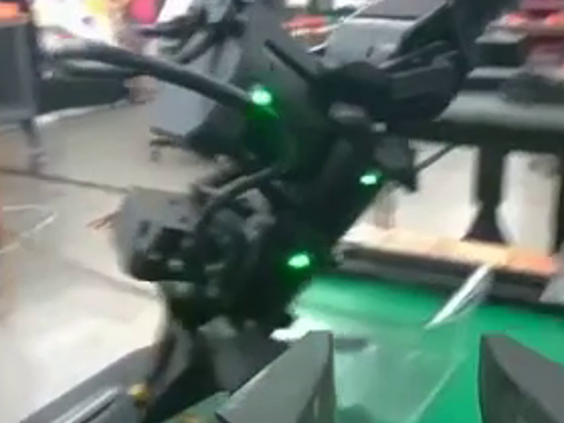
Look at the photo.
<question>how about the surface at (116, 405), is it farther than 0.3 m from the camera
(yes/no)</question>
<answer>yes</answer>
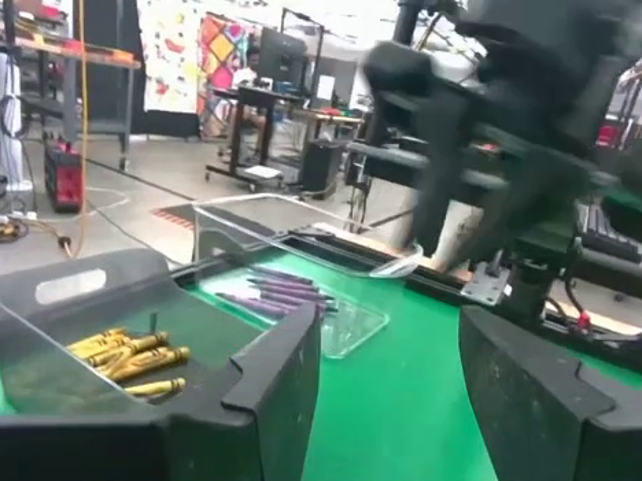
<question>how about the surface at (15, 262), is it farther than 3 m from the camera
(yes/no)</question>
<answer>no</answer>
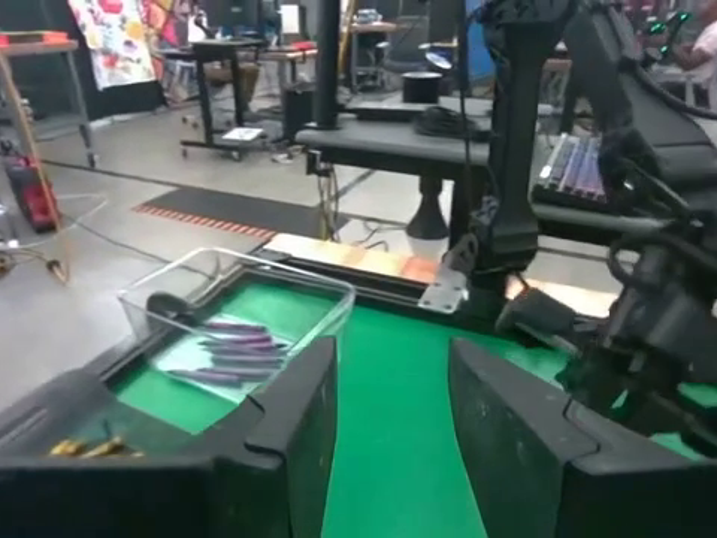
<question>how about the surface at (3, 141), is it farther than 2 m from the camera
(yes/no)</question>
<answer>yes</answer>
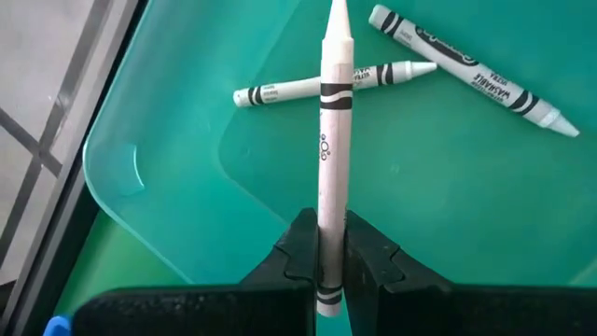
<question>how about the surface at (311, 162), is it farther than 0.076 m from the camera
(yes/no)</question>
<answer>yes</answer>
